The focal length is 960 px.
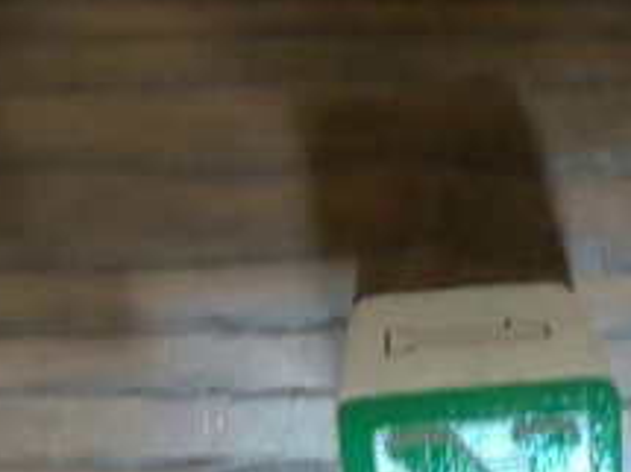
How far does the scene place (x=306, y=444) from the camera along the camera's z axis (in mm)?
134

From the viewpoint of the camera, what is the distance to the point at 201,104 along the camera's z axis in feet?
0.402

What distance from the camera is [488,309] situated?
116 mm

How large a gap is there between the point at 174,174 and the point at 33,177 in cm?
1.8

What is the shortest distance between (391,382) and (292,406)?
1.37 inches

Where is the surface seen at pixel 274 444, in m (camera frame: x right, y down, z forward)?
(-0.005, 0.028, 0.134)

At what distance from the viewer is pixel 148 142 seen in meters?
0.125

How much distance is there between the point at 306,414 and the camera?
132mm

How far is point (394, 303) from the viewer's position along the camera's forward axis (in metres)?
0.123

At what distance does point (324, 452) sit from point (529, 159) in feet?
0.162

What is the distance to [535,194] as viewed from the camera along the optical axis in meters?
0.121

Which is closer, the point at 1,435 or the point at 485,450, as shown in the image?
the point at 485,450

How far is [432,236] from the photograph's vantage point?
0.406 feet

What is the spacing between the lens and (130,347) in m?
0.133

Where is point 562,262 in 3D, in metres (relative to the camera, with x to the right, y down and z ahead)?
(0.033, 0.004, 0.123)

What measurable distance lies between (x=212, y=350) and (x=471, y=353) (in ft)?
0.134

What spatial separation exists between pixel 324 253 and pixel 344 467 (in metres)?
0.034

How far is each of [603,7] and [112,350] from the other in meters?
0.078

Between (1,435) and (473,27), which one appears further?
(1,435)

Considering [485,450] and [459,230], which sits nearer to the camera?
[485,450]

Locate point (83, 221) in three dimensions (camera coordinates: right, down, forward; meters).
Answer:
(-0.029, -0.002, 0.128)
